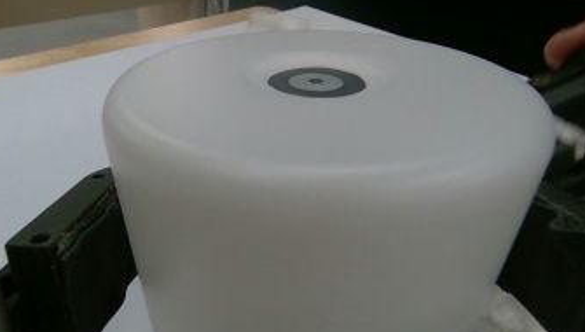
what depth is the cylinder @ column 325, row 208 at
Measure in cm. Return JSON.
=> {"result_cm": 4.7}
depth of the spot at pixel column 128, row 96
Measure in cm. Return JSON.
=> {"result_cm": 6.3}
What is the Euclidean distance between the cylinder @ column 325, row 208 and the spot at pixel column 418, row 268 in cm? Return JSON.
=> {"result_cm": 1.7}
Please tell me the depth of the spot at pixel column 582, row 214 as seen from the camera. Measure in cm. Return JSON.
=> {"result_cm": 7.3}
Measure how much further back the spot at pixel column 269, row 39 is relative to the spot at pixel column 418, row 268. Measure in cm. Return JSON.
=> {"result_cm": 3.8}
